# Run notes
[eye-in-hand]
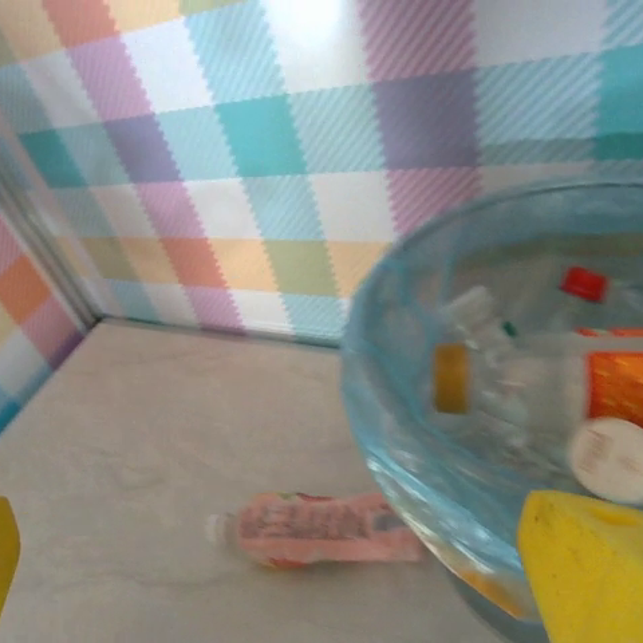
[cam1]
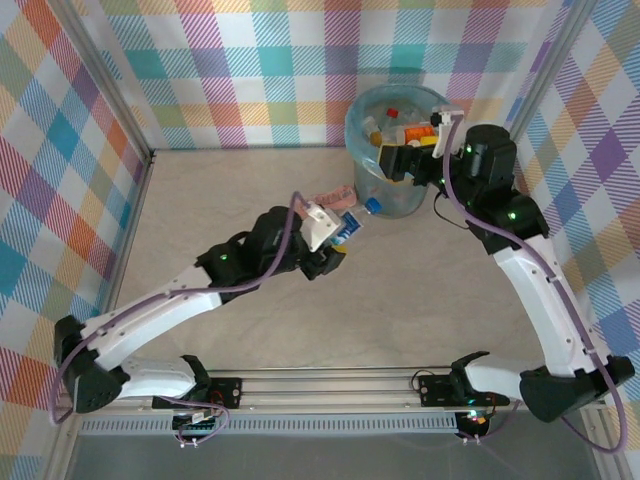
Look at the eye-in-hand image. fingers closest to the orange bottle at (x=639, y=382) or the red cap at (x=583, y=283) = the orange bottle
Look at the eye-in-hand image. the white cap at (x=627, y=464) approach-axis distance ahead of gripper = 89 millimeters
